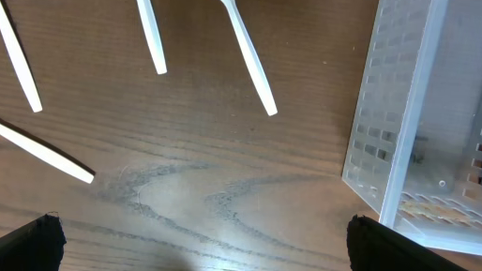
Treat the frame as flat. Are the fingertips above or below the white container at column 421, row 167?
below
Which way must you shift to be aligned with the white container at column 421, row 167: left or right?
right
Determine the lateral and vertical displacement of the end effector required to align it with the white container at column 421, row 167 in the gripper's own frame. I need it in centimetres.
right by 19.6; down by 7.9
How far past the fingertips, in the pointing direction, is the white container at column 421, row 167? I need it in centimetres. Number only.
15.5
